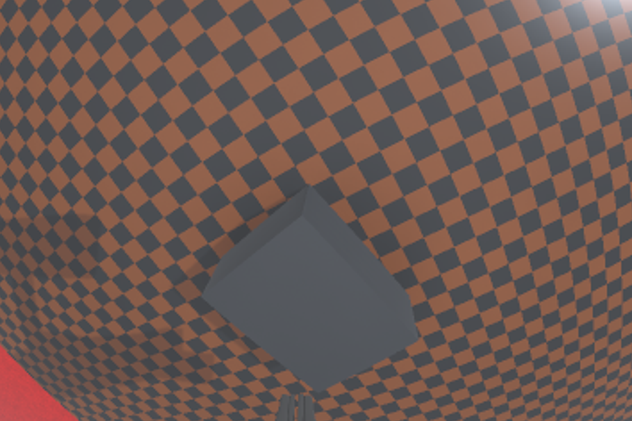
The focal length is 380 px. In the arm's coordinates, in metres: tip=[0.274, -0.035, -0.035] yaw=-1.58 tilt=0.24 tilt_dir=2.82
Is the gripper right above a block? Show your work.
Block: at (313, 295)
Spot straight below the gripper: (309, 314)
Gap right in the picture ~ 0.001 m
Gap up in the picture ~ 0.010 m
Picture right, in the arm's axes = (cos(yaw), sin(yaw)) = (cos(-1.58), sin(-1.58)) = (-0.009, -1.000)
Picture up, in the arm's axes = (-sin(yaw), cos(yaw)) = (1.000, -0.009)
Move = gap right * picture right + gap up * picture up = 0.001 * (-0.009, -1.000) + 0.010 * (1.000, -0.009) = (0.010, -0.001) m
Goal = tip + move = (0.274, -0.035) + (0.010, -0.001) = (0.284, -0.036) m
Distance to move = sqrt(0.010**2 + (-0.001)**2) = 0.010 m
Lined up (within 0.02 m)? 0.010 < 0.02, so yes
